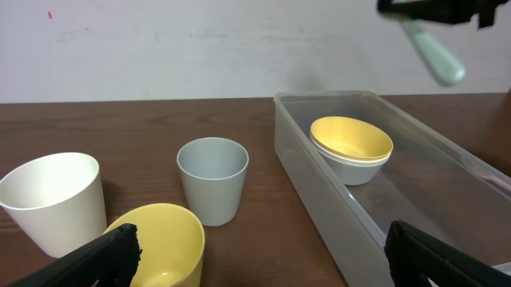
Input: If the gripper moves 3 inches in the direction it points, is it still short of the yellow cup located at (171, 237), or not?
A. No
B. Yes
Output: B
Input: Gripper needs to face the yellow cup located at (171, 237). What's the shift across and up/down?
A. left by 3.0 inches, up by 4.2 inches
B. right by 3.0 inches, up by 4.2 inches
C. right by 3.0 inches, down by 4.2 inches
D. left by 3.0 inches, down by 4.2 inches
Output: D
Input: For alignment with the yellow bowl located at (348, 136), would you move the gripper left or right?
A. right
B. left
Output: A
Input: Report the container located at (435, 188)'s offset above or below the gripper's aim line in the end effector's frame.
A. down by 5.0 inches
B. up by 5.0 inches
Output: A
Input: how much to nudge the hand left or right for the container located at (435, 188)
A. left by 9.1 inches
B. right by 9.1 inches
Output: B
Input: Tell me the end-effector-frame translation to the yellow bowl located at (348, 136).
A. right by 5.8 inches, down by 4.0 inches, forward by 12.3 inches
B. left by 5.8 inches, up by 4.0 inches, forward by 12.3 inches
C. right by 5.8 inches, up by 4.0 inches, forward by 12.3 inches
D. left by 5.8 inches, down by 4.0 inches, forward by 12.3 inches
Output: A
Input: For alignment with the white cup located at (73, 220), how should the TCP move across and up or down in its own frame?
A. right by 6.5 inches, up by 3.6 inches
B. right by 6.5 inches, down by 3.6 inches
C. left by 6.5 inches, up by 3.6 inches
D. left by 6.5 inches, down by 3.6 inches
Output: D
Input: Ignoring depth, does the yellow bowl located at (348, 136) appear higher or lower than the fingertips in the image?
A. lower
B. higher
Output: B
